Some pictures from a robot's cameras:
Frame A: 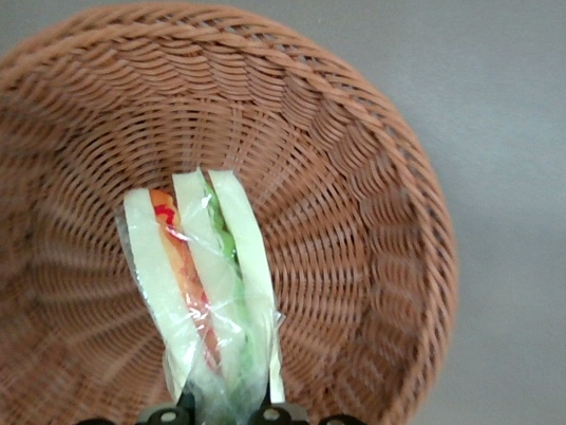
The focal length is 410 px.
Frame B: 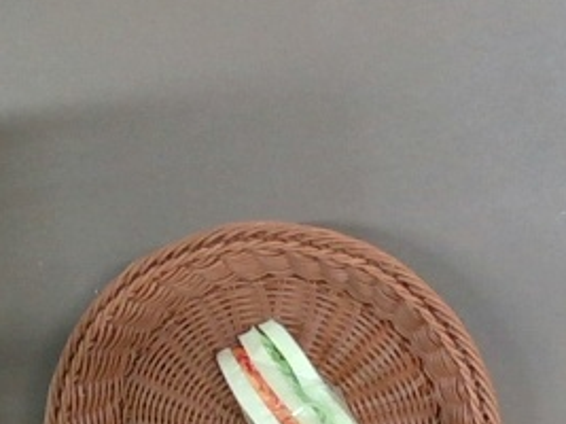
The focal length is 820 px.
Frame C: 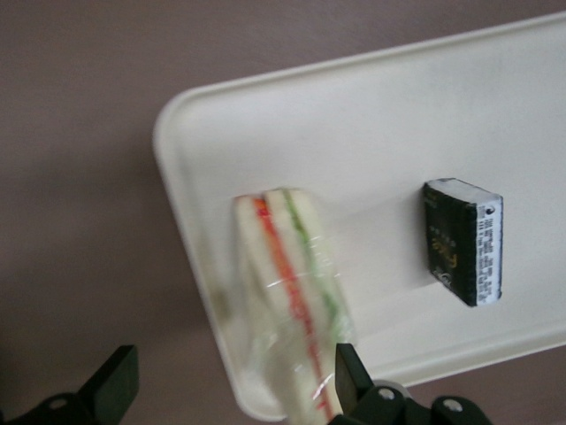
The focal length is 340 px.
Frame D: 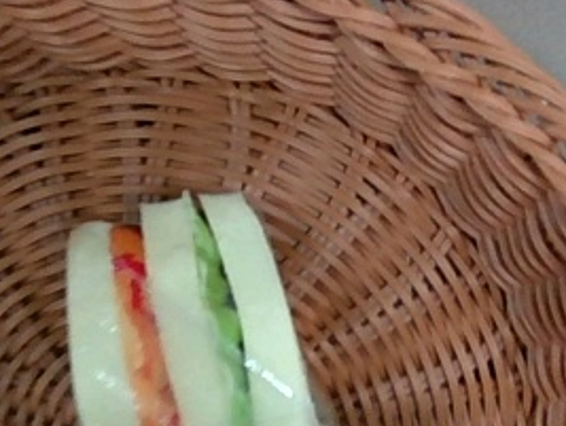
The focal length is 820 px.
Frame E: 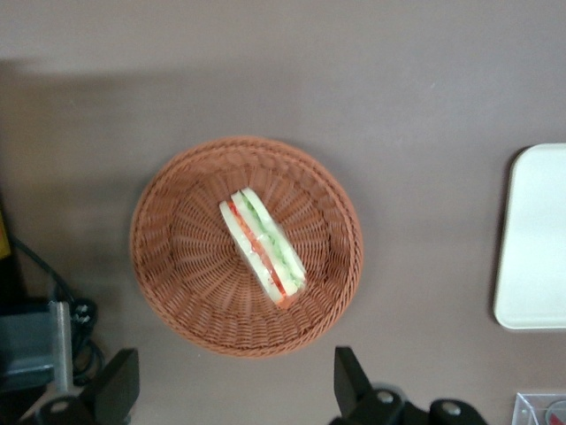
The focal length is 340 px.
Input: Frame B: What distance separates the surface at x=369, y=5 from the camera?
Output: The surface at x=369, y=5 sits about 55.8 centimetres away.
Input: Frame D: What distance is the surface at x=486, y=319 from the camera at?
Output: Roughly 23.0 centimetres.
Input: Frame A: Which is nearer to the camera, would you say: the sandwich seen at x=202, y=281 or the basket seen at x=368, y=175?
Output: It's the sandwich.
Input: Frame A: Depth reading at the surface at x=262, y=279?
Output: It's about 17.2 centimetres away.
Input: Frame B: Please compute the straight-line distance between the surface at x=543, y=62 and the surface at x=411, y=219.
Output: Roughly 13.4 centimetres.
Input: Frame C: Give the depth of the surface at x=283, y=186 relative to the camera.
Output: It's 23.6 centimetres away.
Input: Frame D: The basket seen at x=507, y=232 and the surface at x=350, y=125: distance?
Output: ~5.3 centimetres
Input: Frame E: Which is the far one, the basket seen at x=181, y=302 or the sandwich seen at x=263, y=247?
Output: The basket is more distant.
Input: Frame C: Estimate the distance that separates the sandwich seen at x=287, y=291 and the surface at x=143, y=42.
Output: About 16.7 centimetres apart.
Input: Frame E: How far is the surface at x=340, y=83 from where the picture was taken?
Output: Estimated at 43.3 centimetres.
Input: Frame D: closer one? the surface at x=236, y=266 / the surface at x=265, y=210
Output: The surface at x=236, y=266 is nearer the lens.
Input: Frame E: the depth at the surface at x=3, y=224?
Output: The camera is 46.5 centimetres from the surface at x=3, y=224.
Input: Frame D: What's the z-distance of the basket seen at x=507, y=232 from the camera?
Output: Close to 20.8 centimetres.
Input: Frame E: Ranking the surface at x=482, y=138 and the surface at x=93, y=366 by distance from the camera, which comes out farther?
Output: the surface at x=93, y=366
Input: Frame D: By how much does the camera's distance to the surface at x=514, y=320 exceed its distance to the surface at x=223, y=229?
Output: My estimate is 3.1 centimetres.
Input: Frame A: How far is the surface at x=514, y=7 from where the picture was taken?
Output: Approximately 23.5 centimetres.
